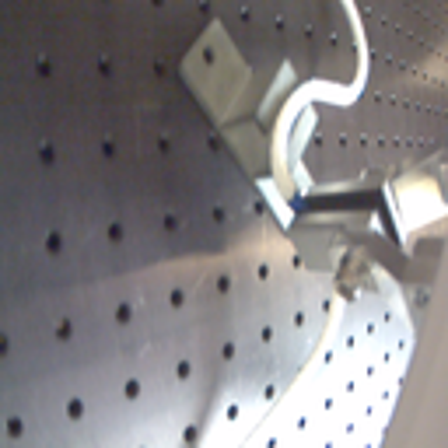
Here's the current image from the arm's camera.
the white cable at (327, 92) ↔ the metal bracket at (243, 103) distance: 1.5 inches
